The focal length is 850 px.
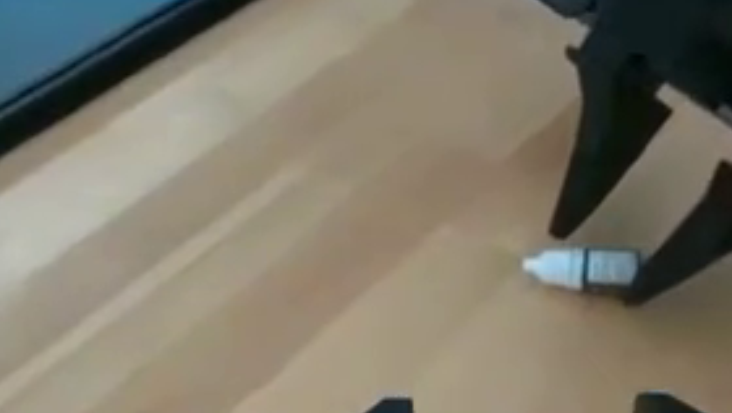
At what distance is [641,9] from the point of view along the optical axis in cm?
29.1

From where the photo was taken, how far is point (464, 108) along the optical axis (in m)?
0.470

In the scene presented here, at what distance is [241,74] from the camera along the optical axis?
52.3cm

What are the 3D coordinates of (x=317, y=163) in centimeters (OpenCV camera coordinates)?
(-2.5, -2.2, 45.0)

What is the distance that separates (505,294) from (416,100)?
156 millimetres

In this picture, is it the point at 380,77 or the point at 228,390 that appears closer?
the point at 228,390

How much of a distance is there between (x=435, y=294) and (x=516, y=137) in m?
0.118

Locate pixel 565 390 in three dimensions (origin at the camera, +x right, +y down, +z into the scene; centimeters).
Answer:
(7.8, 7.2, 32.2)

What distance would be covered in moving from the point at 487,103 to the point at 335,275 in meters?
0.147

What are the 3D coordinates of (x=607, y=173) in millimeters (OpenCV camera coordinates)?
(101, -13, 350)

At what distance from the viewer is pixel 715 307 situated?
1.126 feet

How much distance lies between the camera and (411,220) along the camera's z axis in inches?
16.03

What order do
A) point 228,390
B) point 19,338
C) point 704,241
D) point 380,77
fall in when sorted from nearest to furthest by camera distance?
point 704,241 → point 228,390 → point 19,338 → point 380,77

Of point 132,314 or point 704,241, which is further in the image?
point 132,314

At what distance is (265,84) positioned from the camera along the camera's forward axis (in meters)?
0.513

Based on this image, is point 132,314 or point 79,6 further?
point 79,6

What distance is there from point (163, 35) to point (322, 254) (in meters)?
0.227

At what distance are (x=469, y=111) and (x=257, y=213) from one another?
0.130 meters

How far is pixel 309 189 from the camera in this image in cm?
43.4

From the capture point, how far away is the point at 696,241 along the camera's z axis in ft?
1.027

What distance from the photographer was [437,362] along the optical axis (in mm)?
341

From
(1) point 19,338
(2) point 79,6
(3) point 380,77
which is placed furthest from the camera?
(2) point 79,6

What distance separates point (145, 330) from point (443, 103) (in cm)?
20.6
